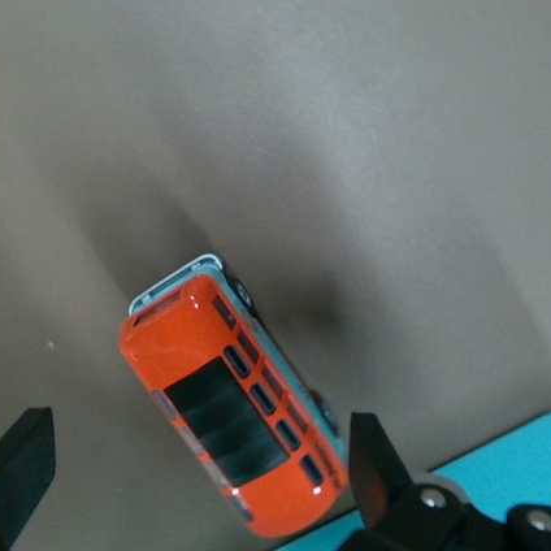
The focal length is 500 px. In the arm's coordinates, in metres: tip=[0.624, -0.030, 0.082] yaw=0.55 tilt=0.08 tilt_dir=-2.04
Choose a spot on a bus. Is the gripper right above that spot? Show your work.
Bus: pixel (237, 421)
Going straight down, the gripper lands at: (215, 387)
Gap right in the picture ≈ 0.008 m
Gap up in the picture ≈ -0.014 m
Picture right, in the arm's axes = (cos(yaw), sin(yaw)) = (cos(0.55), sin(0.55)) = (0.853, 0.523)
Picture up, in the arm's axes = (-sin(yaw), cos(yaw)) = (-0.523, 0.853)
Move = gap right * picture right + gap up * picture up = 0.008 * (0.853, 0.523) + (-0.014) * (-0.523, 0.853) = (0.014, -0.008) m
Goal = tip + move = (0.624, -0.030) + (0.014, -0.008) = (0.638, -0.038) m
Length of the move = sqrt(0.014^2 + (-0.008)^2) = 0.016 m
Lined up (within 0.02 m)? 0.016 < 0.02, so yes
